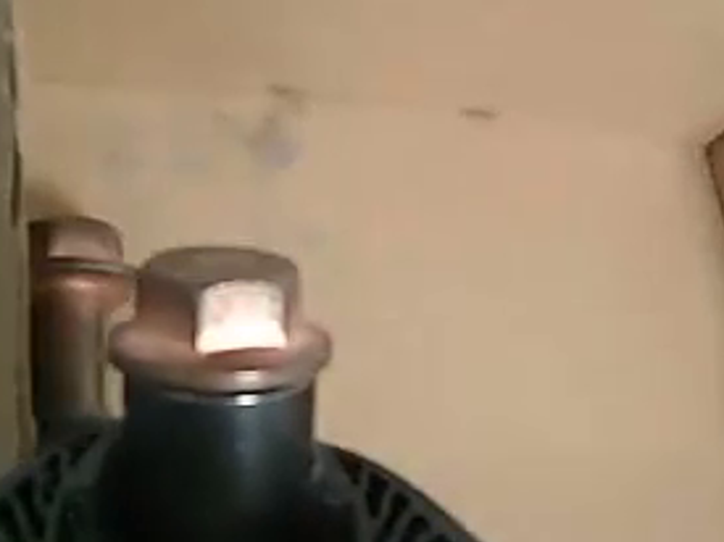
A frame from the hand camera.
1. The open cardboard box at (467,1) is how far from the point at (111,90) in cm?
6.2
2. depth of the point at (346,203)
(Unit: cm)
21.2
3. Give the 3D distance separating the point at (35,201) and the point at (572,280). (Unit: cm)
10.1
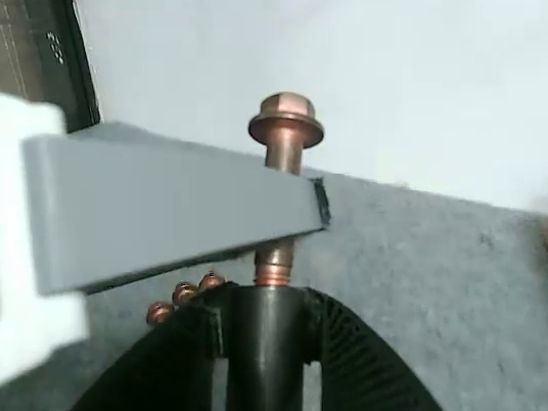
4. The black sleeve at (264,371) is how far from the point at (168,369) in cm?
2.4
5. depth of the point at (146,396)
(Unit: cm)
8.2
6. Give the 3D distance separating the point at (348,116) and the point at (436,106). (Unit: cm)
9.9
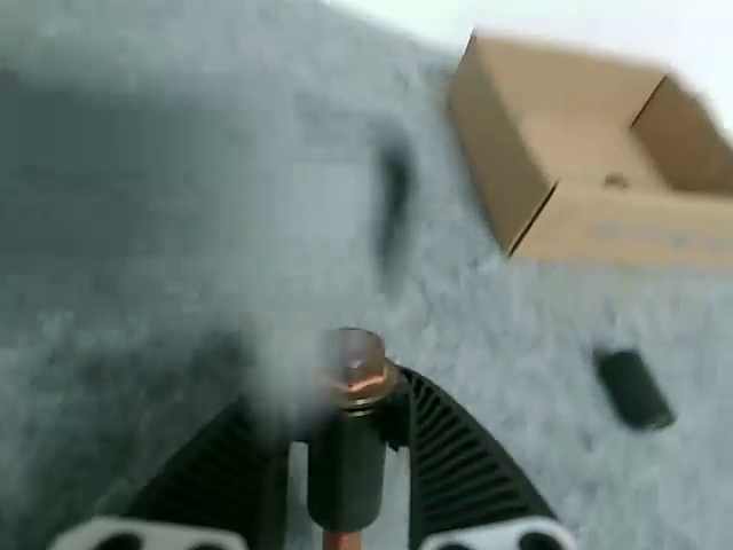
7. The held bolt at (348,367) is how far from the cardboard box at (619,235) in cm?
21.1
8. depth of the point at (676,144)
(Unit: cm)
35.9
9. Give the 3D distance separating the loose sleeve at (635,389) and the point at (485,416). (Unit: cm)
6.6
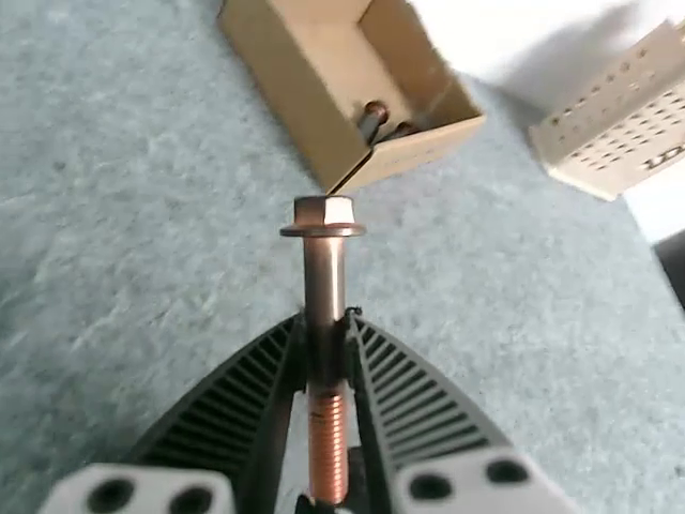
10. The point at (164,446) is how far from the bolt at (323,269) in cm?
5.0
11. depth of the bolt at (323,269)
(Unit: cm)
11.5
12. Give the 3D distance separating the pale perforated block at (621,129) and the point at (633,164). (Unit: cm)
7.7
